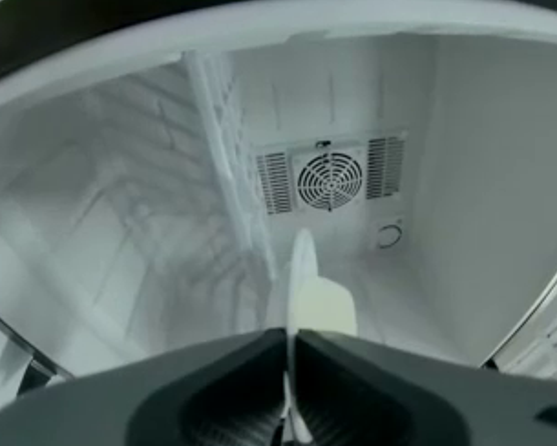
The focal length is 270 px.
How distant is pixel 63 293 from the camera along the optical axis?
19.5 centimetres

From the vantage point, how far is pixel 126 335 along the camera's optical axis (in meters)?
0.27

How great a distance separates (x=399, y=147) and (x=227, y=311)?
330 millimetres

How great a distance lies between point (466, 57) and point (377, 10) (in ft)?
0.74

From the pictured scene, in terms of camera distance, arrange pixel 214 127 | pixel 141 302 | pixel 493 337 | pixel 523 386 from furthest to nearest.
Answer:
pixel 141 302 → pixel 493 337 → pixel 214 127 → pixel 523 386

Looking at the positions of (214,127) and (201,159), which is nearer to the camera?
(214,127)

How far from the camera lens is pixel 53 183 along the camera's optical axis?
0.641ft

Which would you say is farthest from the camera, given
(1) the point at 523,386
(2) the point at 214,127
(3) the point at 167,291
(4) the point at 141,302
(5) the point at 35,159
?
(3) the point at 167,291

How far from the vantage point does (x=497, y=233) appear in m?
0.22

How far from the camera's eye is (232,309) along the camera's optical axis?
40.6 centimetres

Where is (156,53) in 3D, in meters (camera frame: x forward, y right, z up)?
(0.062, -0.033, 0.044)

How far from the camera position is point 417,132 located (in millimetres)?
294

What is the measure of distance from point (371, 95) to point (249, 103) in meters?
0.13

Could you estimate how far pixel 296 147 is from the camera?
30.1 cm

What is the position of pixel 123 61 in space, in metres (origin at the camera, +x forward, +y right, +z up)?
(0.061, -0.042, 0.042)

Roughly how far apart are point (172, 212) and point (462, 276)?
0.37m

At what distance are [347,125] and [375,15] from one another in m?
0.24

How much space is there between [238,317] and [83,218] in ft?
0.82

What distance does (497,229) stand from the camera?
22.1 centimetres

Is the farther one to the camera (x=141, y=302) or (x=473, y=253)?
(x=141, y=302)

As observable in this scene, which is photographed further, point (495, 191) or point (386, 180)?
point (386, 180)

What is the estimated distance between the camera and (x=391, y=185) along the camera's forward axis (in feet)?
1.12

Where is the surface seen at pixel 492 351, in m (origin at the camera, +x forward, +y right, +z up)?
(0.253, 0.239, -0.153)
